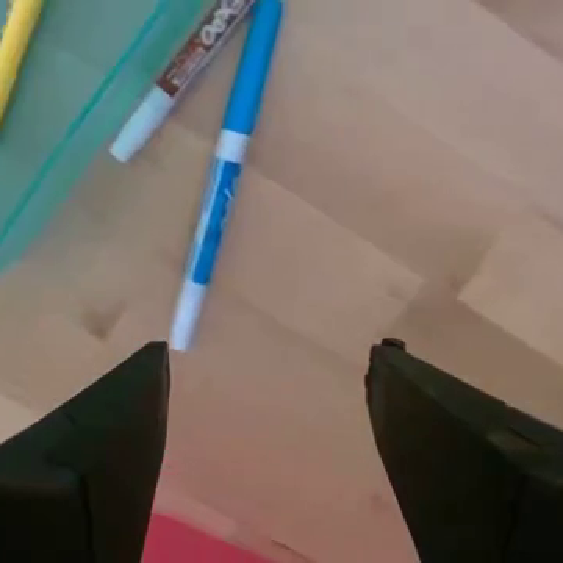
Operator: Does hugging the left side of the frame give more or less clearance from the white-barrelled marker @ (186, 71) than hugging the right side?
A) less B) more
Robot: A
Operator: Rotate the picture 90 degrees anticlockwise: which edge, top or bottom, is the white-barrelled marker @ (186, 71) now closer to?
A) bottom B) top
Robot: A
